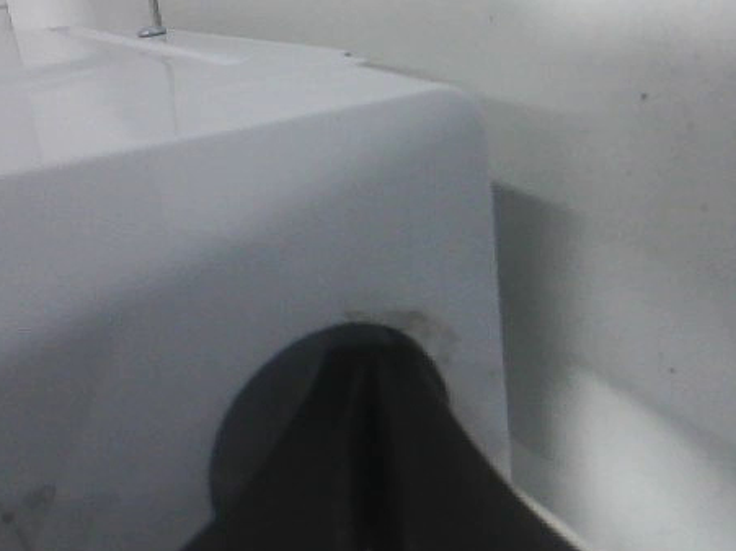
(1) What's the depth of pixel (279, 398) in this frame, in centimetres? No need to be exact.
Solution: roughly 10 centimetres
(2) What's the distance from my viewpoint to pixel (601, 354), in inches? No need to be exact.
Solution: roughly 5 inches
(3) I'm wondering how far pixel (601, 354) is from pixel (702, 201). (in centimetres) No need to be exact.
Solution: roughly 3 centimetres
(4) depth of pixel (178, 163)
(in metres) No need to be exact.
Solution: roughly 0.09 metres
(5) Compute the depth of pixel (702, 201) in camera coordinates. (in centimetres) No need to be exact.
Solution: roughly 10 centimetres
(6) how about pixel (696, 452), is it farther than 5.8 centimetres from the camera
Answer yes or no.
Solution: yes
